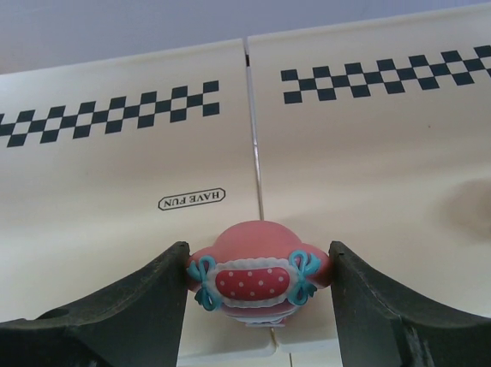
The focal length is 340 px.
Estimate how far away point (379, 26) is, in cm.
27.7
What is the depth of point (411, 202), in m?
0.186
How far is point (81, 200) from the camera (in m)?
0.208
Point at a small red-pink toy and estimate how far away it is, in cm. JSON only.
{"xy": [259, 273], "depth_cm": 11.7}
